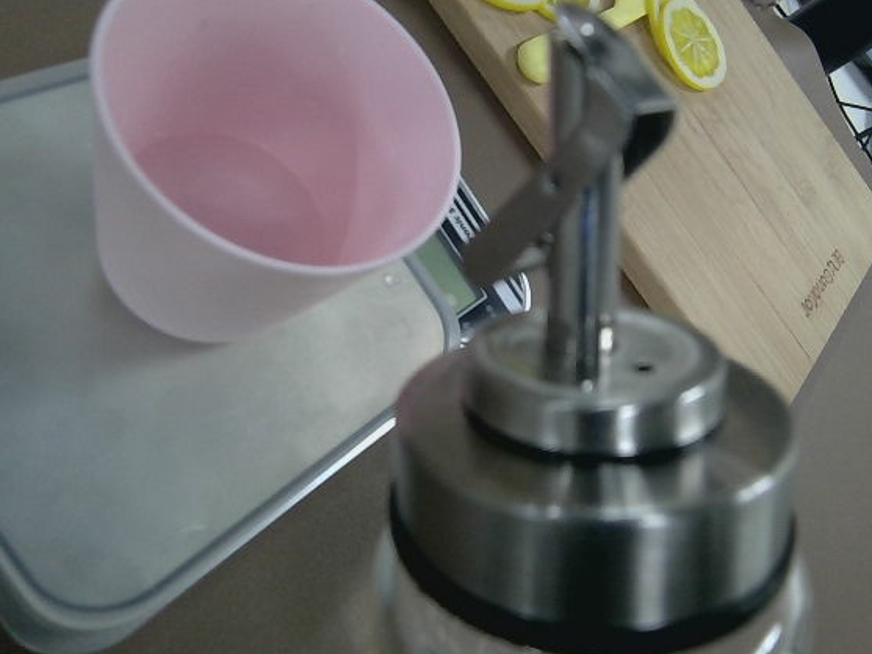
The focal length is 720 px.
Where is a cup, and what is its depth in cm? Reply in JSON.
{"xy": [276, 141], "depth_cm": 21.2}
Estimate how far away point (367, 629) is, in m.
0.243
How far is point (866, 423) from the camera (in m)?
0.444
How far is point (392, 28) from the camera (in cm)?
17.0
